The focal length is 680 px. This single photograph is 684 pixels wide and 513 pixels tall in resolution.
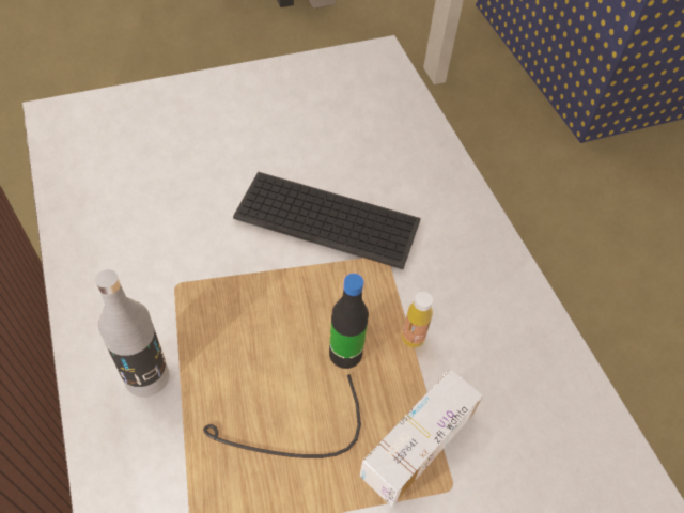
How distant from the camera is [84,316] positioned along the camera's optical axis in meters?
1.234

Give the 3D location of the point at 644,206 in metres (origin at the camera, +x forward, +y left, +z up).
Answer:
(2.326, -1.032, 0.169)

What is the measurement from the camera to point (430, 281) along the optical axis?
1.316m

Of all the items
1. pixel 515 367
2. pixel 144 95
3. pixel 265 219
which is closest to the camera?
pixel 515 367

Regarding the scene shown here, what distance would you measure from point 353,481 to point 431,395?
0.601 feet

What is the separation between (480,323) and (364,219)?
0.309m

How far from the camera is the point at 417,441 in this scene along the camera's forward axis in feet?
3.444

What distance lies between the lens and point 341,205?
4.581 feet

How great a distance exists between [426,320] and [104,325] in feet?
1.695

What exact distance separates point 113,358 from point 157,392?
13.1 centimetres

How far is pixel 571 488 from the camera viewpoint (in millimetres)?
1093

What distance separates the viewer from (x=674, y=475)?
70.13 inches

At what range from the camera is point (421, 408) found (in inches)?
42.60

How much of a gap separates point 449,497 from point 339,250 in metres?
0.506

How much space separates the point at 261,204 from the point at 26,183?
1242mm

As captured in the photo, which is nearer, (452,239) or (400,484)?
(400,484)

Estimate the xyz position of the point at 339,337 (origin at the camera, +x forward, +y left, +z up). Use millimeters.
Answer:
(1116, 4, -132)

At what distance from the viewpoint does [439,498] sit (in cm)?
107.4

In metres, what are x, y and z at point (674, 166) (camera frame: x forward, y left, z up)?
(2.447, -1.193, 0.324)

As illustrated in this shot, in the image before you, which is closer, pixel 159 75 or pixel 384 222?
pixel 384 222

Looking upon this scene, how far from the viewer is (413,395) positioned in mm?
1174

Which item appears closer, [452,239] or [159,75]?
[452,239]

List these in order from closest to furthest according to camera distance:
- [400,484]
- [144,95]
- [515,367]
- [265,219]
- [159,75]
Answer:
[400,484] < [515,367] < [265,219] < [144,95] < [159,75]
